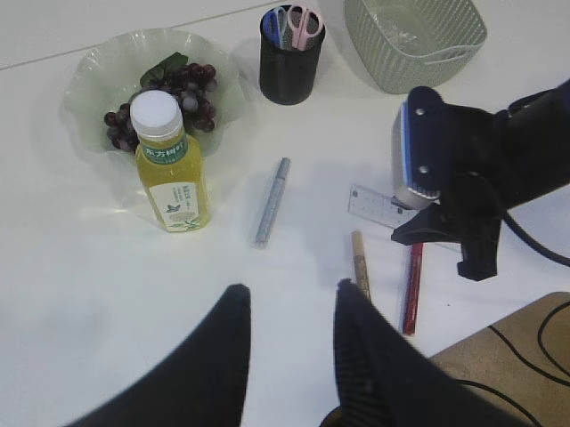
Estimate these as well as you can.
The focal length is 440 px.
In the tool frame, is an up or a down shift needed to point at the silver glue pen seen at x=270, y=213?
down
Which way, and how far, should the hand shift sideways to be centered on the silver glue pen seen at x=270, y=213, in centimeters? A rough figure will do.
2 cm left
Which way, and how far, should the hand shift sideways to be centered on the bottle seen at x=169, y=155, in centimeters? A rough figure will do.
11 cm left
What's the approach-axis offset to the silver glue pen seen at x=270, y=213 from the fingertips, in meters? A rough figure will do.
0.40 m
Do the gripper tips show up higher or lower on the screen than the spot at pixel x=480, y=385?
higher
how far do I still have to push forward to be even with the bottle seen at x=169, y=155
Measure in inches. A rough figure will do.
11 in
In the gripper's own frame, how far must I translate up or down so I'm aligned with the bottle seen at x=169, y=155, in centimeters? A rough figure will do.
3 cm down
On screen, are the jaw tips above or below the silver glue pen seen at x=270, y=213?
below
